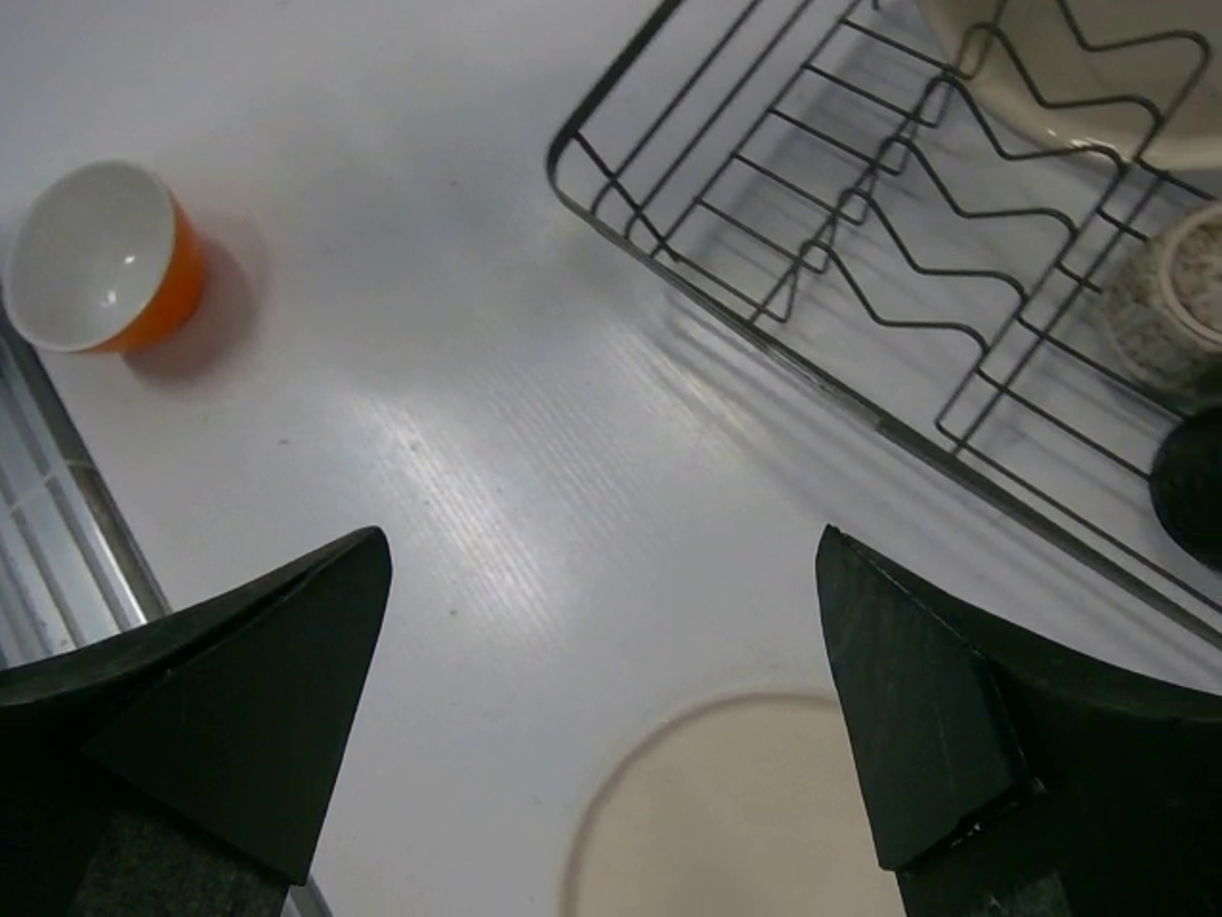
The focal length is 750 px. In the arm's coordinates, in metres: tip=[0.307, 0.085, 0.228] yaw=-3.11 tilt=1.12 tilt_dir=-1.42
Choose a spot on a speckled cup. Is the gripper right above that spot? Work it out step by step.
Speckled cup: at (1165, 297)
Where the gripper would land: (724, 595)
Offset right in the image ≈ 0.176 m
Offset up in the image ≈ 0.107 m
Image right, in the arm's axes = (cos(yaw), sin(yaw)) = (cos(-3.11), sin(-3.11)) = (-1.000, -0.032)
Image up, in the arm's axes = (-sin(yaw), cos(yaw)) = (0.032, -1.000)
Move = offset right · image right + offset up · image up = 0.176 · (-1.000, -0.032) + 0.107 · (0.032, -1.000) = (-0.173, -0.113) m
Goal = tip + move = (0.307, 0.085) + (-0.173, -0.113) = (0.134, -0.028) m
Distance to move = √((-0.173)² + (-0.113)²) = 0.207 m
Lined up (within 0.02 m)? 0.207 ≥ 0.02, so no
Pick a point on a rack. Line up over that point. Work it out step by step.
Rack: at (913, 256)
Where the gripper would land: (724, 595)
Offset right in the image ≈ 0.097 m
Offset up in the image ≈ 0.162 m
Image right, in the arm's axes = (cos(yaw), sin(yaw)) = (cos(-3.11), sin(-3.11)) = (-1.000, -0.032)
Image up, in the arm's axes = (-sin(yaw), cos(yaw)) = (0.032, -1.000)
Move = offset right · image right + offset up · image up = 0.097 · (-1.000, -0.032) + 0.162 · (0.032, -1.000) = (-0.092, -0.165) m
Goal = tip + move = (0.307, 0.085) + (-0.092, -0.165) = (0.215, -0.080) m
Distance to move = √((-0.092)² + (-0.165)²) = 0.189 m
Lined up to begin with (within 0.02 m)? 0.189 ≥ 0.02, so no
